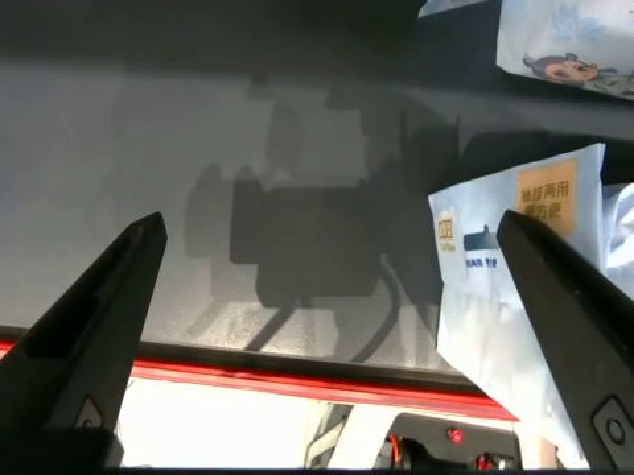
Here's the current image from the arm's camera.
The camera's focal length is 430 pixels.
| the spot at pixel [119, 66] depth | 8.1 inches |
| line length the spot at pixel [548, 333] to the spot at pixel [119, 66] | 8.3 inches |
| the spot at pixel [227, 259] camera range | 8.0 inches |
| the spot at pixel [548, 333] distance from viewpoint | 4.1 inches |
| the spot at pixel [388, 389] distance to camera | 8.0 inches |
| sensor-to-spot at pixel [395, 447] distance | 35.0 inches |
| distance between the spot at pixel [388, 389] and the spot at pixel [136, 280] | 5.4 inches |
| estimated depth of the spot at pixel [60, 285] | 7.9 inches |
